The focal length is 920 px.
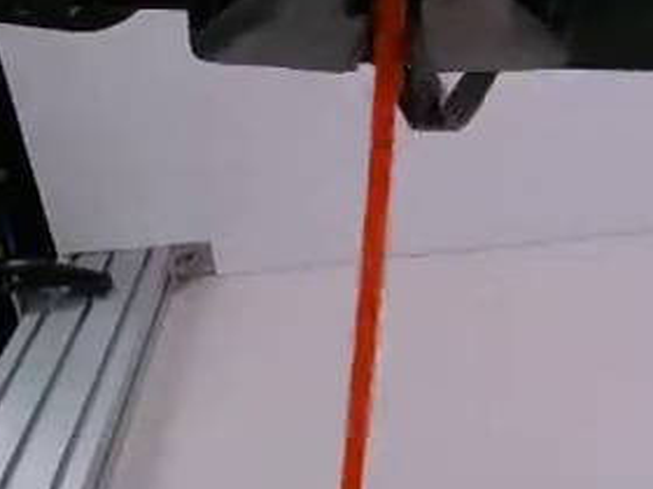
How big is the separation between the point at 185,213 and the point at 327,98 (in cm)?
18.2

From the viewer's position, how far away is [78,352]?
0.76m

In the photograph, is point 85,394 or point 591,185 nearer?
point 85,394

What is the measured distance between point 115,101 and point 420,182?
294 mm

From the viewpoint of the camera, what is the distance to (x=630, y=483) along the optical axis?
2.010ft

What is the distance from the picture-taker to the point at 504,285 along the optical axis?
33.04 inches

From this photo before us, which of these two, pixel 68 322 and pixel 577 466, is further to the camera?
pixel 68 322

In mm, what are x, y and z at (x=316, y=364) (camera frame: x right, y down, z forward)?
(-9, 100, 771)

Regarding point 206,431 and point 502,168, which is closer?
point 206,431

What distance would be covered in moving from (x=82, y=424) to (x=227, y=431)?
0.360 ft

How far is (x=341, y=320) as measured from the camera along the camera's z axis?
2.697 ft

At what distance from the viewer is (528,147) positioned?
33.39 inches

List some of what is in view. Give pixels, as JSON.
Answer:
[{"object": "strap", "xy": [367, 261]}]

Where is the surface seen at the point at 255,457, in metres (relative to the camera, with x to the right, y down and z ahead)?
(-0.053, 0.158, 0.680)

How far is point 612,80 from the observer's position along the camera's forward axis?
816 millimetres

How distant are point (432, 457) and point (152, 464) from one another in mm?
209

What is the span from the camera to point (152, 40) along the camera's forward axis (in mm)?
808

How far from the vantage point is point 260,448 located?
2.263 feet
